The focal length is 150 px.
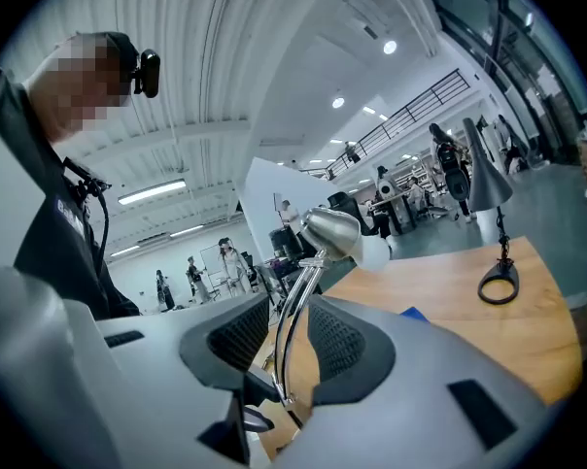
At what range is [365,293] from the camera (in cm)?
64.1

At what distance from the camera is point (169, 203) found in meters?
2.690

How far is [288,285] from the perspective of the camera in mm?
1799

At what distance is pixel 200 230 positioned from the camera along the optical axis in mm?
4085

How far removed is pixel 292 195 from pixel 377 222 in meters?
2.234

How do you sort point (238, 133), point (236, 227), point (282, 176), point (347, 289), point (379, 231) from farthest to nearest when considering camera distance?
1. point (236, 227)
2. point (282, 176)
3. point (379, 231)
4. point (238, 133)
5. point (347, 289)

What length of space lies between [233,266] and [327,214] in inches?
118.94

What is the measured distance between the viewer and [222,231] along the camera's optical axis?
4284mm

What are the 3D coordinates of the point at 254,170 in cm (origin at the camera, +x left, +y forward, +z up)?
(96.4, 333.7, 157.3)

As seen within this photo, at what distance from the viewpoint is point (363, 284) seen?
28.54 inches

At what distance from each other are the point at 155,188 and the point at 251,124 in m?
1.766

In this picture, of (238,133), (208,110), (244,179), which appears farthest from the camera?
(244,179)

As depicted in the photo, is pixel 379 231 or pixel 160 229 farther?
pixel 160 229

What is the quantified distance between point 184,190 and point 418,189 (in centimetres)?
499.4

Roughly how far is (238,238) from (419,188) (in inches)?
190.90

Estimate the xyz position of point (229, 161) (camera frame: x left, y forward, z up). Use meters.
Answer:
(1.242, 2.532, 1.420)

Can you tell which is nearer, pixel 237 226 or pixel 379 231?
pixel 379 231

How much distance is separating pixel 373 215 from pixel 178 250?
16.646ft

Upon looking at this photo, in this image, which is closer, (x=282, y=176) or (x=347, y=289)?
(x=347, y=289)

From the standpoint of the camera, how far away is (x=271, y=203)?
3.416 meters

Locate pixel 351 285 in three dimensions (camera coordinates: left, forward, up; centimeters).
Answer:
(-32.5, 77.9, -29.1)

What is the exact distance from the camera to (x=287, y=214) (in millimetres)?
3310

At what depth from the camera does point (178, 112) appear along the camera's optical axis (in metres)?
1.074
